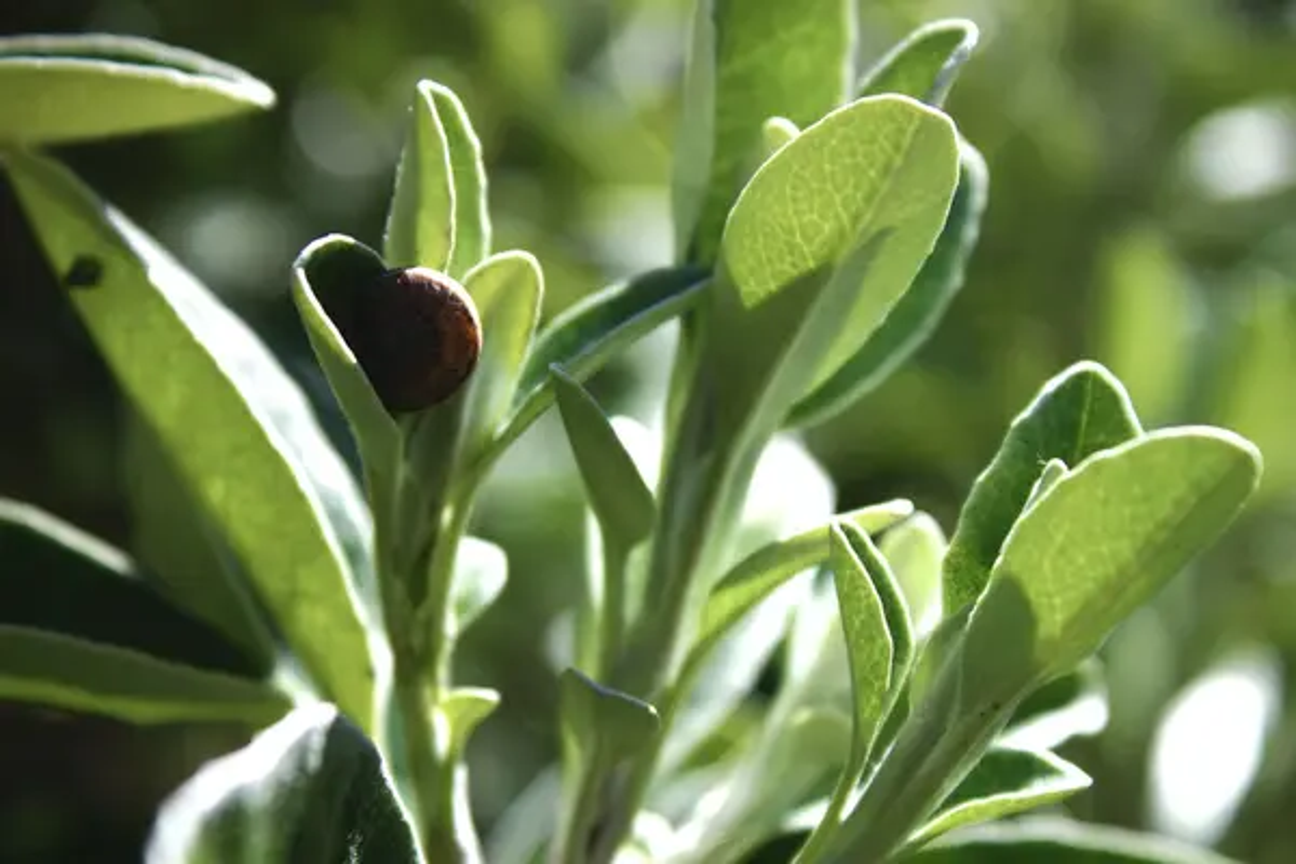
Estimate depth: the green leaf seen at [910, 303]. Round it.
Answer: About 0.24 meters from the camera.
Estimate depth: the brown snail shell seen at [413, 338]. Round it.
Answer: About 0.19 meters from the camera.
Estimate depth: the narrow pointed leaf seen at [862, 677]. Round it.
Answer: About 0.20 meters from the camera.
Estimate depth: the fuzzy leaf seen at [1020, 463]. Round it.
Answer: About 0.21 meters from the camera.
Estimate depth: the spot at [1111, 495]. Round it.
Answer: About 0.18 meters from the camera.
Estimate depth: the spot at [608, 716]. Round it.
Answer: About 0.21 meters from the camera.
